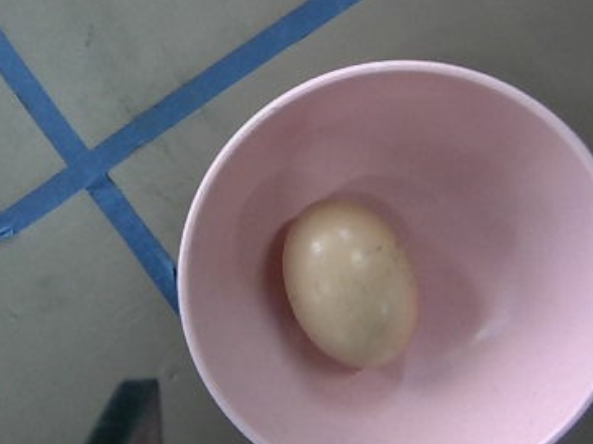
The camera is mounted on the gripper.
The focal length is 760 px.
- Is the pink bowl located at (569,221) farther from the gripper's fingertips than 0.05 m, taking the shortest straight path?
A. Yes B. No
- A. Yes
- The egg doesn't move. Which way, right or left, does the pink bowl located at (569,221) need to travel in the image to reach it?
A. right B. left
- B. left
